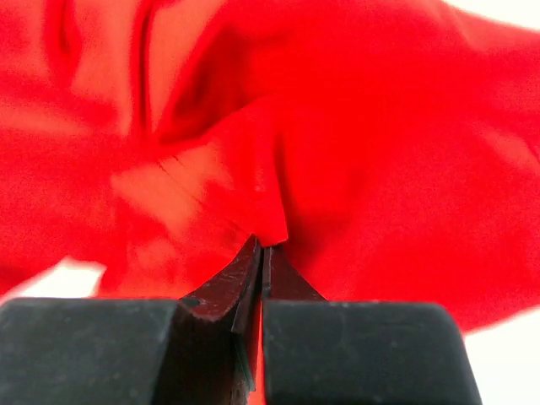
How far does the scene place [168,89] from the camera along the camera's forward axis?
14.5 cm

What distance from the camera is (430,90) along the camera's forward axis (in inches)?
5.91

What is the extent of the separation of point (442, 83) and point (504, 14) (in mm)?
53

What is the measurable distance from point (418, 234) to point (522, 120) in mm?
72

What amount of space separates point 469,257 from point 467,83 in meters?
0.082

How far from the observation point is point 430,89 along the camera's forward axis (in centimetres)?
15.0

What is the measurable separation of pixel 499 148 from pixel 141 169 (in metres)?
0.169

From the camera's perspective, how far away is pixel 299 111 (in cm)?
15.1

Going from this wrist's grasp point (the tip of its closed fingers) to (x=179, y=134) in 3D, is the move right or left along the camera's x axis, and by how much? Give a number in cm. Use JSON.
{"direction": "left", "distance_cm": 4.0}

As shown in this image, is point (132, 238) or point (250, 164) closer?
point (250, 164)

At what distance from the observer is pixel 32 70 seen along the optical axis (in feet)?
0.491

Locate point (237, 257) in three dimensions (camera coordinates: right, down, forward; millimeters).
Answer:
(-14, 20, 114)

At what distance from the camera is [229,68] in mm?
148

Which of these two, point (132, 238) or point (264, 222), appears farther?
point (132, 238)

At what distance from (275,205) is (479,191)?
0.317ft

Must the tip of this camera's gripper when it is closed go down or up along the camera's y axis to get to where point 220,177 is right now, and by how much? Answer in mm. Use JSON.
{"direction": "up", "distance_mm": 29}

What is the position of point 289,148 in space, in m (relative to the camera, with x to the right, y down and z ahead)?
(0.006, -0.024, 0.149)

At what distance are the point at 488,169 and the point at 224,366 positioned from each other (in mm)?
150

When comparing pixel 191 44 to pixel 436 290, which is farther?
pixel 436 290

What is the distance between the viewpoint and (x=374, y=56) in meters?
0.145

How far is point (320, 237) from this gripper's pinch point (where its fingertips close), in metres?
0.026

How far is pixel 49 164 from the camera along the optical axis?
0.512 feet

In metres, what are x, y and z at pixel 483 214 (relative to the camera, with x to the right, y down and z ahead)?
(0.098, 0.007, 0.156)

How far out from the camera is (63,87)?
0.151 metres

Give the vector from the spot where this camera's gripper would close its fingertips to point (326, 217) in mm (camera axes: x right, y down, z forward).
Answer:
(28, -11, 4)
